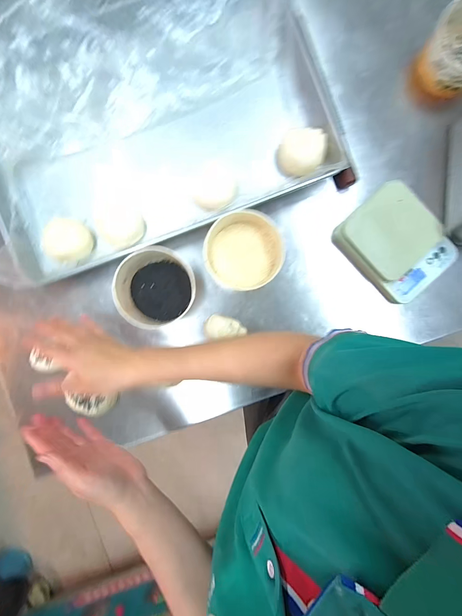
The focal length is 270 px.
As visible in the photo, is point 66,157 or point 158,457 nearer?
point 66,157

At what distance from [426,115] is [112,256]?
650 mm

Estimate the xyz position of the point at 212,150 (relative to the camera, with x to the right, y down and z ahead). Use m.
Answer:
(-0.036, -0.303, 0.521)

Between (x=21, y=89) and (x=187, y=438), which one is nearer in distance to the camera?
(x=21, y=89)

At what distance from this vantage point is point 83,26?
0.447 meters

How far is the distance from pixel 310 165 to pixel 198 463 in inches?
55.55

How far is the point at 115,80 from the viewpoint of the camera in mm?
481

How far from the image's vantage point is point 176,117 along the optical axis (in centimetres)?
50.9

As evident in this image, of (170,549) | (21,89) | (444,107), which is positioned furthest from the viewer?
(444,107)

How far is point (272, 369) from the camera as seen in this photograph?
322 millimetres

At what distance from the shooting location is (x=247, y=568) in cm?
21.9

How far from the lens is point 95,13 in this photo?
1.460 feet

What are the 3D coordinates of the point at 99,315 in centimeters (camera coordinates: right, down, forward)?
(-24.9, 1.5, 51.5)

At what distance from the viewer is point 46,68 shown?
0.461 metres

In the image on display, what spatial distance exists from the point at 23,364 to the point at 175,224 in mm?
388

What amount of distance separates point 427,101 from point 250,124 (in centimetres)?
34.2

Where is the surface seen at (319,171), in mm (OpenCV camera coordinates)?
(159, -245, 489)

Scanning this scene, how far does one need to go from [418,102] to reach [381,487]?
674mm

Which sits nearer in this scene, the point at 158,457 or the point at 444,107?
the point at 444,107

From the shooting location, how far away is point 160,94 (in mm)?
497

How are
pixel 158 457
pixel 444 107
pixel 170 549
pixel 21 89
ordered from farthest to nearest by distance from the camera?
pixel 158 457 > pixel 444 107 > pixel 21 89 > pixel 170 549

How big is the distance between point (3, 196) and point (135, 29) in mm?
366

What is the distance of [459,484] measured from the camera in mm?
127
